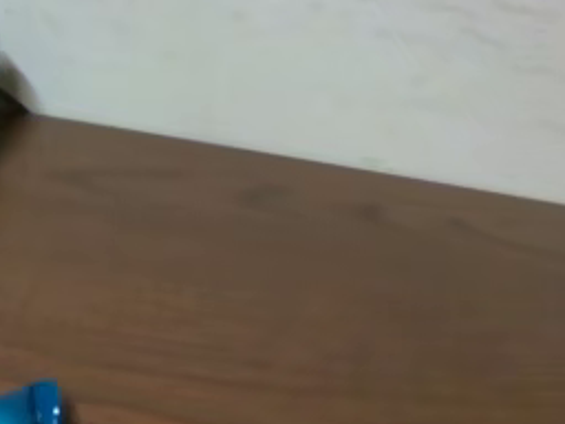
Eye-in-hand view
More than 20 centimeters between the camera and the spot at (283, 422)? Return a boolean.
True
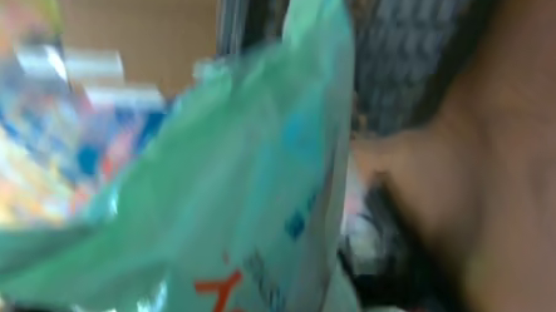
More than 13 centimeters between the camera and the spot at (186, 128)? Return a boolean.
False
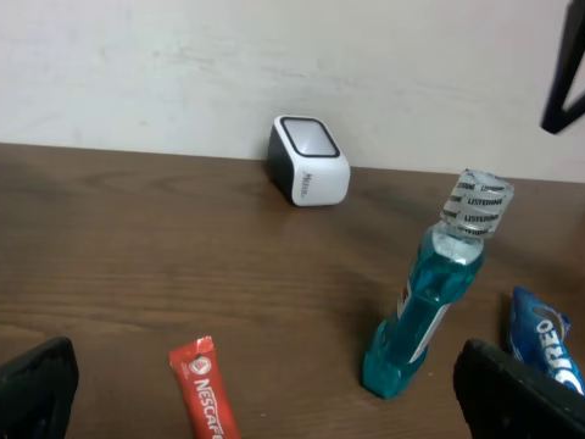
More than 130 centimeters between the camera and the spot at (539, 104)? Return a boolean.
False
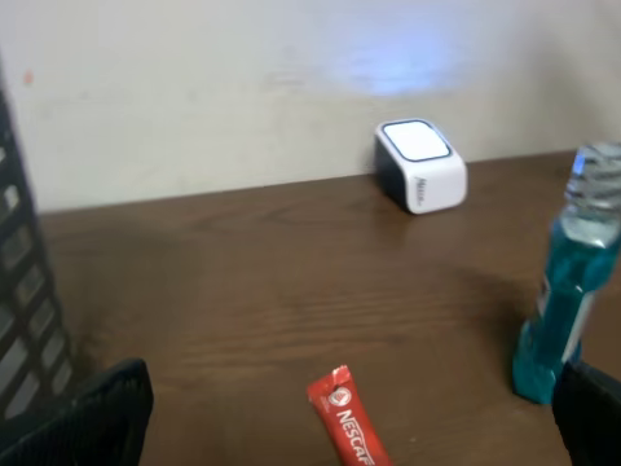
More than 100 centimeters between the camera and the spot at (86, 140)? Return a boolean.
False
